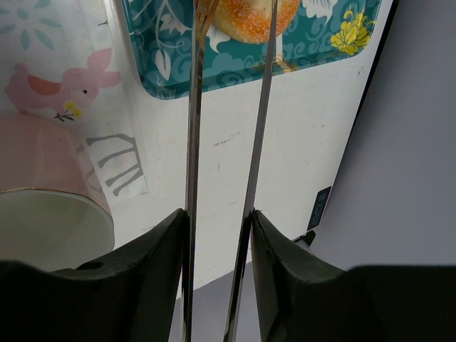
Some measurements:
Prompt: how far ahead of the gripper tips is the bun at (246, 18) along its axis
A. 5.5 inches
B. 15.2 inches
C. 25.1 inches
D. 9.1 inches
Response: A.

Prompt: Is the bun at (246, 18) on the left or right of the gripper as seen in the photo?
A. right
B. left
Response: A.

